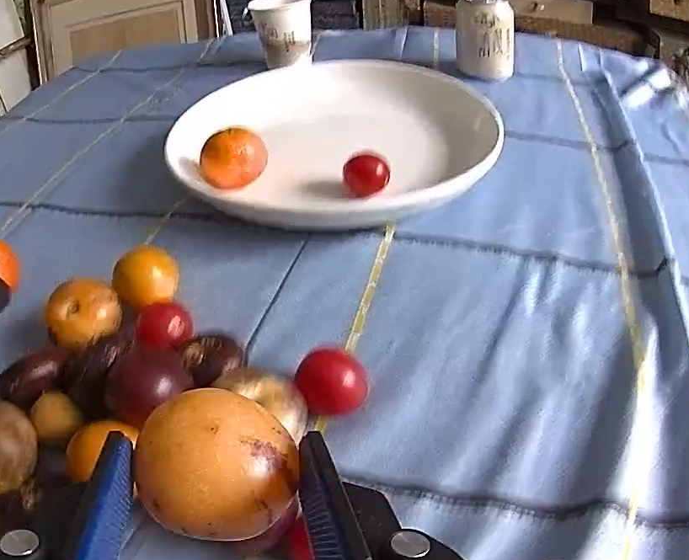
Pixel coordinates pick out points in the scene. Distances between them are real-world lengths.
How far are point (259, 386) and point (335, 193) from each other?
0.586 feet

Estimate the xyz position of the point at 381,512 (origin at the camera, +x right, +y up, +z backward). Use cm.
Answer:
(0.8, -4.2, -8.9)

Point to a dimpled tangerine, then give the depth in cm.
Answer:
(233, 157), 34.0 cm

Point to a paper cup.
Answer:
(282,29)

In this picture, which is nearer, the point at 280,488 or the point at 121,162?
the point at 280,488

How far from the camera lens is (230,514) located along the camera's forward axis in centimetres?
10.7

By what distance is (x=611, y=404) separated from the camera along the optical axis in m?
0.227

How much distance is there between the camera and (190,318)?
25.8cm

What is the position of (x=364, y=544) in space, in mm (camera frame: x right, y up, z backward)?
(5, -43, -78)

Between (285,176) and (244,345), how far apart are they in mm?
157

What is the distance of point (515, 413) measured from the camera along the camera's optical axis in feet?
0.754

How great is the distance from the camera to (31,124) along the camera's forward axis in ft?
1.738

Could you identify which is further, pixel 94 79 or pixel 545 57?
pixel 94 79

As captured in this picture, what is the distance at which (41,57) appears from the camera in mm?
1365

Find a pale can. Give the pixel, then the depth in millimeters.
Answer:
(486, 34), 488 millimeters

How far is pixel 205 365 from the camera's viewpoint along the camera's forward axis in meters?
0.230

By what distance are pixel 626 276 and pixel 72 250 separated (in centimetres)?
37.9

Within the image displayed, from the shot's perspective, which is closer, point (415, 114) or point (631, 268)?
point (631, 268)

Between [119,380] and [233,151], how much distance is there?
0.634 ft

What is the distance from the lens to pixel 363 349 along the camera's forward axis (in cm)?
26.1
